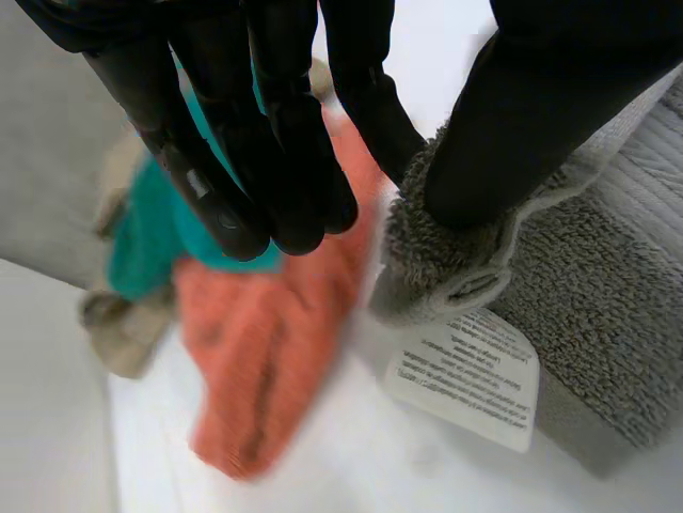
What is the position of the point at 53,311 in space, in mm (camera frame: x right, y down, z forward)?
(-381, 68, 548)

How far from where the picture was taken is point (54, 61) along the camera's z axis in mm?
521

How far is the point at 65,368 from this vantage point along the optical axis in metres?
0.479

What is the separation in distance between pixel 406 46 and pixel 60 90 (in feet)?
1.466

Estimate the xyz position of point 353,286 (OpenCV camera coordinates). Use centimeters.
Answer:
(0.7, 1.7, 27.1)

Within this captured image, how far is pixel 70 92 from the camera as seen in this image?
0.543 meters

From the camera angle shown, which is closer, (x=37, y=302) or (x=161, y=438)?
(x=161, y=438)

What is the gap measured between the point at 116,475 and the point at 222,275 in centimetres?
27.2

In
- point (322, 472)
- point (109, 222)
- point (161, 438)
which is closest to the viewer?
point (322, 472)

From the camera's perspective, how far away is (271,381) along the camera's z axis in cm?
26.8

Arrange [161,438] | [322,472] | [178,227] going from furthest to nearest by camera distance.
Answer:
[161,438] → [178,227] → [322,472]

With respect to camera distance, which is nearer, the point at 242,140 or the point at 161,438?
the point at 242,140

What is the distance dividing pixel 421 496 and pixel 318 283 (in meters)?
0.129

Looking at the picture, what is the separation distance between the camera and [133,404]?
433 mm

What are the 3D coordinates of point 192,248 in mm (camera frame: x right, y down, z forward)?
(-107, -8, 298)

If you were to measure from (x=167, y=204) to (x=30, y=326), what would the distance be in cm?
32.0

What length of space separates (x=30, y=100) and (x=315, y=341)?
52.8 centimetres

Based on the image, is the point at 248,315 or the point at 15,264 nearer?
the point at 248,315

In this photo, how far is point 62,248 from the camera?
2.040ft

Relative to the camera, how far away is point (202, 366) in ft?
1.014

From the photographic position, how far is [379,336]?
26.9 centimetres

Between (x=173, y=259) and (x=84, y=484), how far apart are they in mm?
232

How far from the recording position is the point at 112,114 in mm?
577
